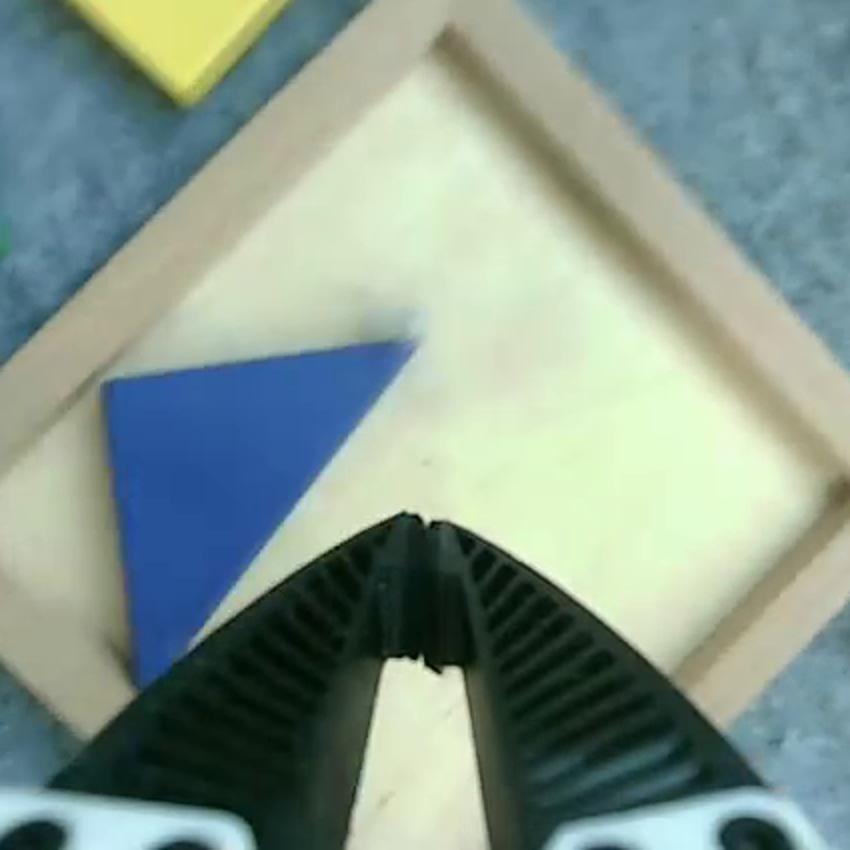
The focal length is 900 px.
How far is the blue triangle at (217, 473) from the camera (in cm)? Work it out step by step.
True size ≈ 3.4 cm
Opposite edges: (106, 387), (281, 523)
Size in pixels = √((281 − 106)² + (523 − 387)²) = 222 px
Distance = focal length × true size / size in pixels = 900 × 3.4 / 222 = 13.8 cm
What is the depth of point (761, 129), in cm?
15.3
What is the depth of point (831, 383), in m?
0.147
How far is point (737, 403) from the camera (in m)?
0.149
